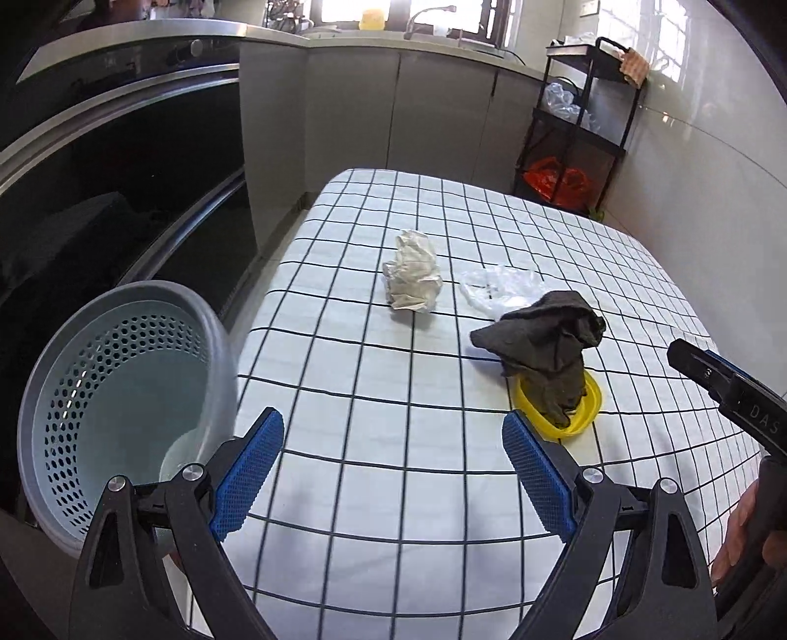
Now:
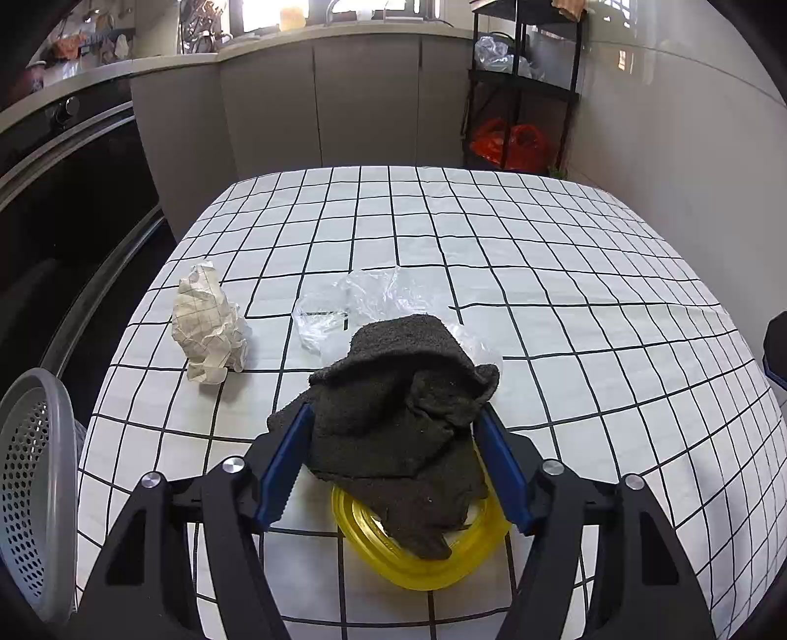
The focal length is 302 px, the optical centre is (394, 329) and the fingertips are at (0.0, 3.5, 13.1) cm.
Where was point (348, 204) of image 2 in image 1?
[462, 213]
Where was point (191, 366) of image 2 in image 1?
[406, 297]
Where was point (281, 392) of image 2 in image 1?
[460, 328]
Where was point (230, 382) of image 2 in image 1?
[420, 317]
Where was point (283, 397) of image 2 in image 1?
[463, 331]
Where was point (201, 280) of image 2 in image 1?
[417, 240]
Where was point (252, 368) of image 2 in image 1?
[434, 311]
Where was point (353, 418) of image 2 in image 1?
[542, 333]
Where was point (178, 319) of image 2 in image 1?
[406, 262]
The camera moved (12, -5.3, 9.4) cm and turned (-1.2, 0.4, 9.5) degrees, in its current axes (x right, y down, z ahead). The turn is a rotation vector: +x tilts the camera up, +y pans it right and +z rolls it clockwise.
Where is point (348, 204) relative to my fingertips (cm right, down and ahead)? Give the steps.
Same point in image 1: (462, 213)
Lens distortion: too large to triangulate
Estimated depth ≈ 32.1 cm
Right of the camera ≈ -5.3 cm
Down from the camera ≈ -14.2 cm
Offset = (right, down, depth) - fingertips = (-5.3, -14.2, 32.1) - (0.0, 3.5, 13.1) = (-5.3, -17.7, 19.0) cm
Would closing now pinch that exact spot? no
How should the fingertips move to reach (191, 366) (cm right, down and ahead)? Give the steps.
Same point in image 1: (406, 297)
Lens distortion: too large to triangulate
Estimated depth ≈ 14.6 cm
Right of the camera ≈ -11.8 cm
Down from the camera ≈ 2.1 cm
Offset = (right, down, depth) - fingertips = (-11.8, 2.1, 14.6) - (0.0, 3.5, 13.1) = (-11.8, -1.4, 1.5) cm
Would closing now pinch that exact spot? no
